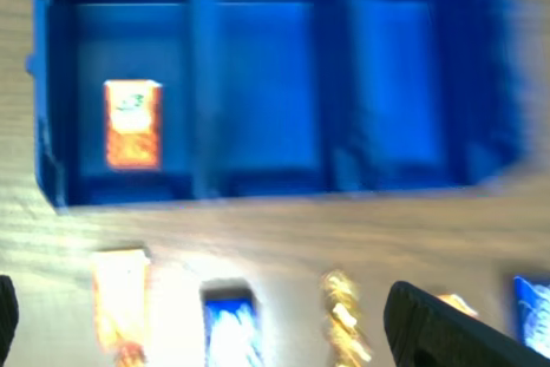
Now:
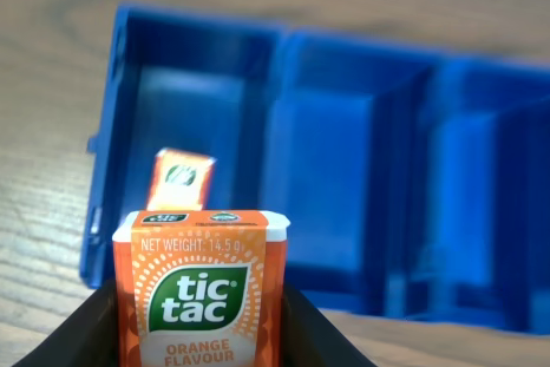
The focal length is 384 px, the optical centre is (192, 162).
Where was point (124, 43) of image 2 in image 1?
out of view
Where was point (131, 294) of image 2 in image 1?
moved
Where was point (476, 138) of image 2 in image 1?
[407, 26]
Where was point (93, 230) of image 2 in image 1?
[44, 144]
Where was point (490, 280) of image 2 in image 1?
[435, 153]
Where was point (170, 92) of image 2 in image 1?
[109, 25]
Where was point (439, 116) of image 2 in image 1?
out of view
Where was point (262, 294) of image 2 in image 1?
moved
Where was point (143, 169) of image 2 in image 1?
[95, 102]
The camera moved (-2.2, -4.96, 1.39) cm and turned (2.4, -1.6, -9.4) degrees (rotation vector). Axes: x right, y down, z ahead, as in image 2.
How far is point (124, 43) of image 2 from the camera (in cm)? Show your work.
In image 1: out of view, so can't triangulate
Depth ≈ 21.2 cm
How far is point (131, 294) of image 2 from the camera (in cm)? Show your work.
In image 1: it moved, so can't triangulate
Depth ≈ 7.3 cm
